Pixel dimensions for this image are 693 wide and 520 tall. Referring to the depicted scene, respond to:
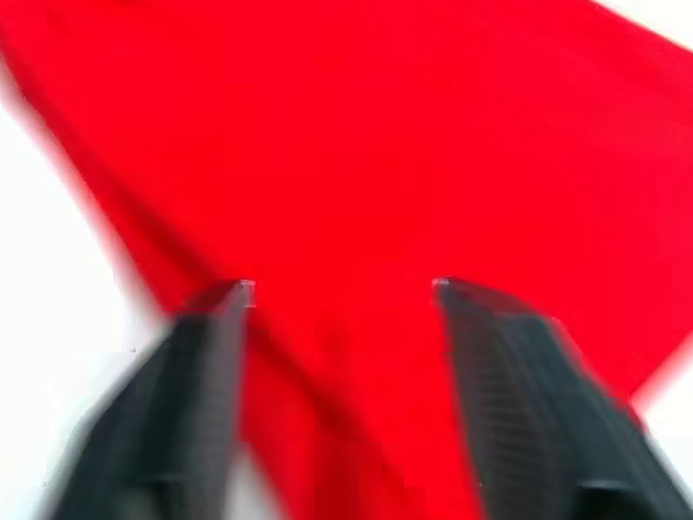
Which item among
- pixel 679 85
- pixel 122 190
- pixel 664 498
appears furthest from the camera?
pixel 679 85

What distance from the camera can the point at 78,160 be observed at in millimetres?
168

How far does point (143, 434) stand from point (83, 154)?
0.13 metres

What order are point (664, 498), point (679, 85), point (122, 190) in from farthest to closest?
point (679, 85), point (122, 190), point (664, 498)

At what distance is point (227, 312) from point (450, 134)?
145 mm

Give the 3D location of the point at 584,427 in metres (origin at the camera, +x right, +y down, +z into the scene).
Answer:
(0.026, 0.018, 0.063)

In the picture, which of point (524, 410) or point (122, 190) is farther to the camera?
point (122, 190)

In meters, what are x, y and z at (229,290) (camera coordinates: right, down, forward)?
(-0.020, 0.005, 0.094)

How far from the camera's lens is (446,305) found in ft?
0.32

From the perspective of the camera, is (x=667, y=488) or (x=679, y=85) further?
(x=679, y=85)

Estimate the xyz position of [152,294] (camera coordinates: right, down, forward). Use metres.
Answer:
(-0.054, 0.010, 0.151)

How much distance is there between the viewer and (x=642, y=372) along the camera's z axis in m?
0.17

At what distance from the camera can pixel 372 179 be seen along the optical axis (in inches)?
7.22

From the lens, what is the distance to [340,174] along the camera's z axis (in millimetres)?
183

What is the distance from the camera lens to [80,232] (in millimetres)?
164

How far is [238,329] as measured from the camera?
0.09 meters

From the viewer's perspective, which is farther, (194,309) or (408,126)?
(408,126)

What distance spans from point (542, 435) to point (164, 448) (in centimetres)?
4.2

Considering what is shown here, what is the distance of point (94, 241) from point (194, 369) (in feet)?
0.36

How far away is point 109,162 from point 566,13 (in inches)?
9.57

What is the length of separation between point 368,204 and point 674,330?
10.3 cm

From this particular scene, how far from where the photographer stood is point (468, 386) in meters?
0.09

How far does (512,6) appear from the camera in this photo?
28.2cm
